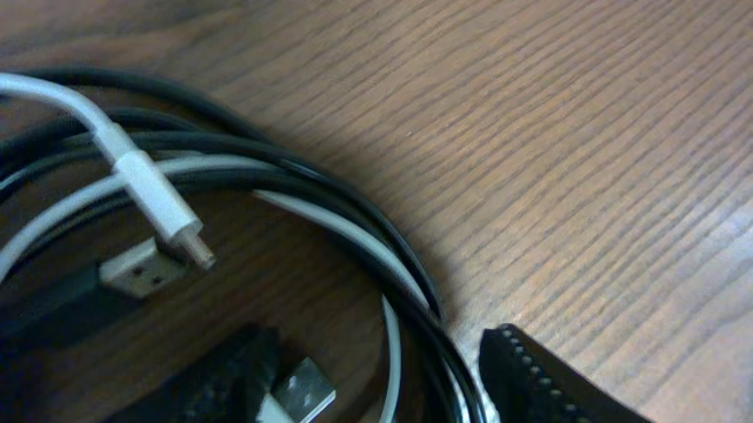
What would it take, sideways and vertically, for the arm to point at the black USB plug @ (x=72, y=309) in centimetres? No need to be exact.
left: 7 centimetres, up: 2 centimetres

